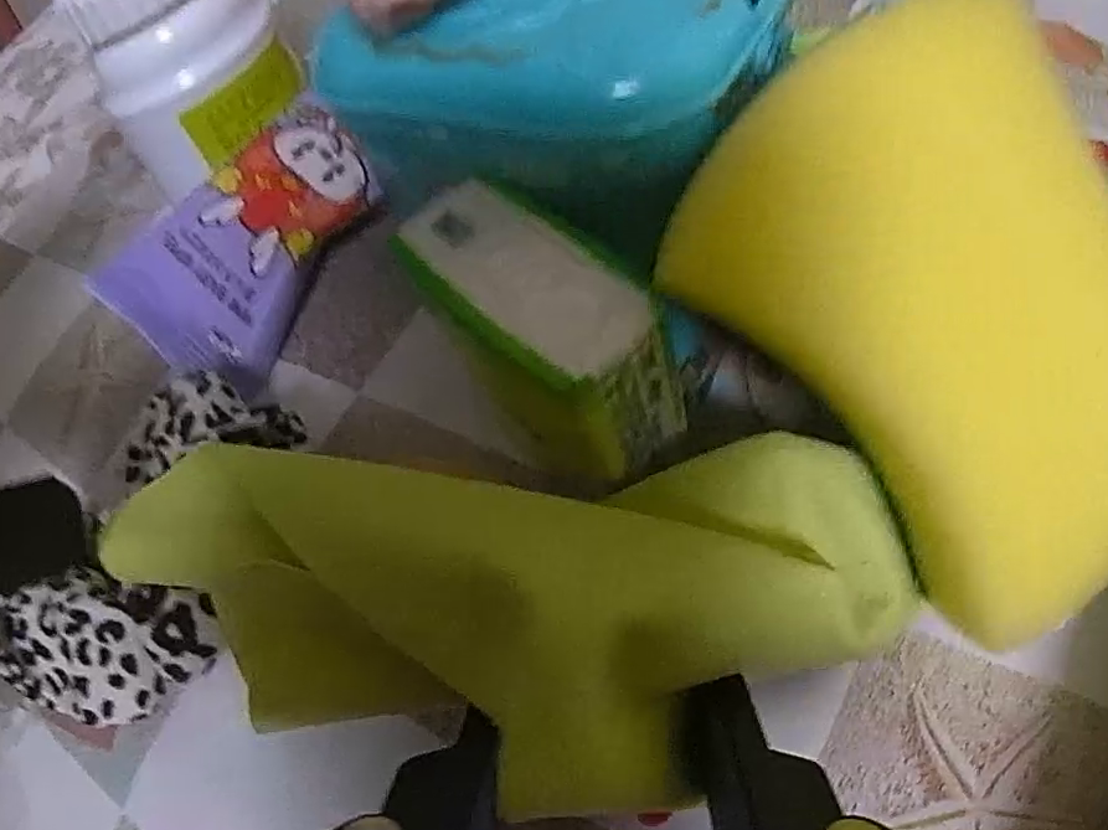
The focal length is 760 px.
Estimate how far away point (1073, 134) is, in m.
0.090
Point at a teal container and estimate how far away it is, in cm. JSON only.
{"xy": [591, 73], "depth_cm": 10.0}
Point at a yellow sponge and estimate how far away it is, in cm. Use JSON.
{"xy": [908, 220], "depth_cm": 9.0}
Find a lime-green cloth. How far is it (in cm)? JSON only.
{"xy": [364, 589], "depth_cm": 10.8}
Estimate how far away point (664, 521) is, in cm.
11.7
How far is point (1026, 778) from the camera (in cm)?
12.6
